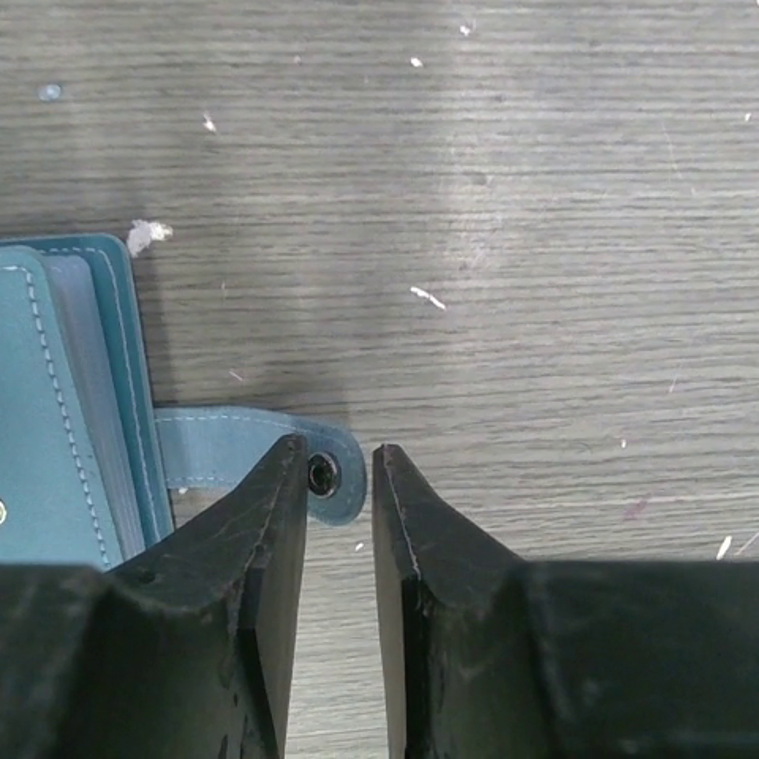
Question: Estimate how far the pale sleeves at 87,380 sits to the left or right of the gripper tips. I need it in millimetres. Digits only. Positive means left.
Answer: +49

Question: Are the gripper and the strap at 223,441 aligned to within 40 mm? (Y/N)
Answer: Y

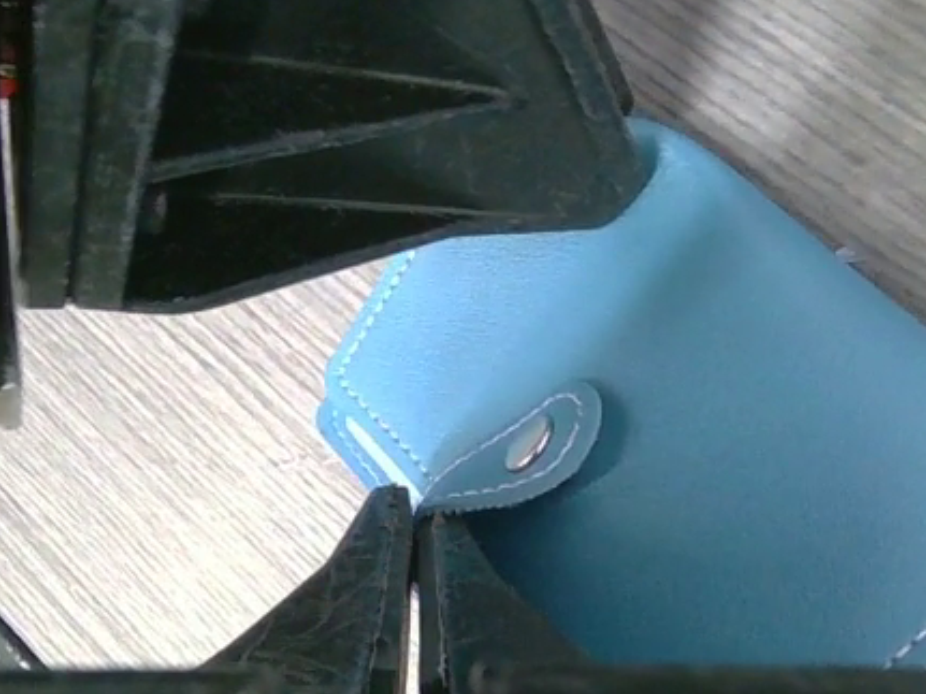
Question: Estimate how far the card holder at 828,493 sits to the left or right of the gripper tips. I need it in millimetres. Digits only. Use signs: + is left.
Answer: -56

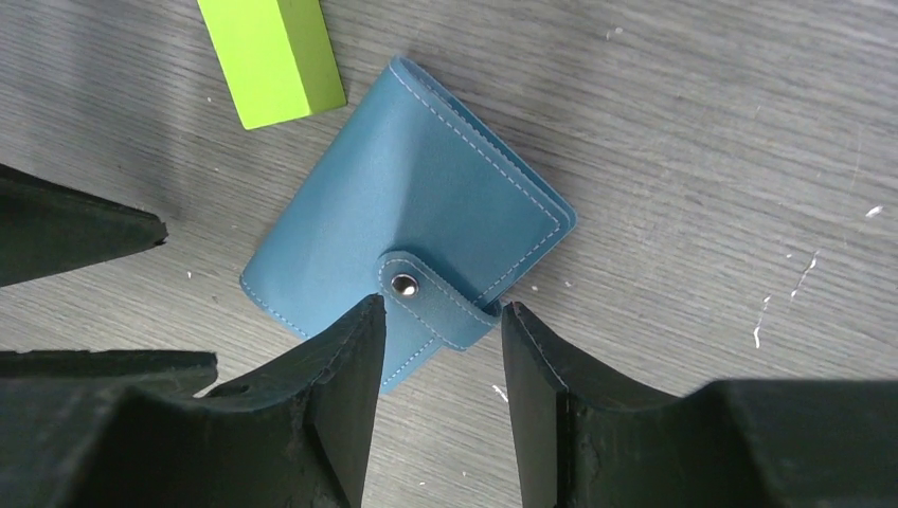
Question: Estimate how far the wallet sits to the left or right of the gripper tips. I need it in millimetres. Digits only. Use signs: + is left.
Answer: +9

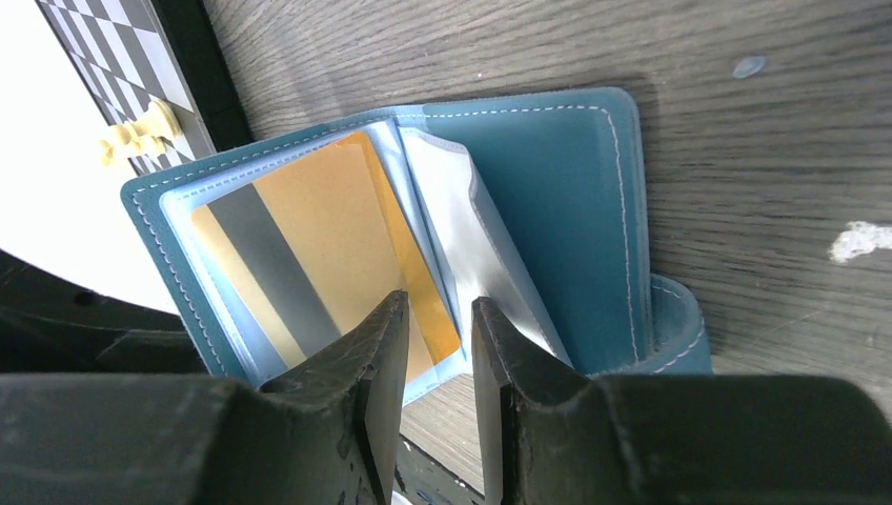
Question: Estimate how far the tan-gold credit card at 317,221 sits to the left or right of the gripper tips. I need it in millimetres. Digits only. Count left as positive.
Answer: +36

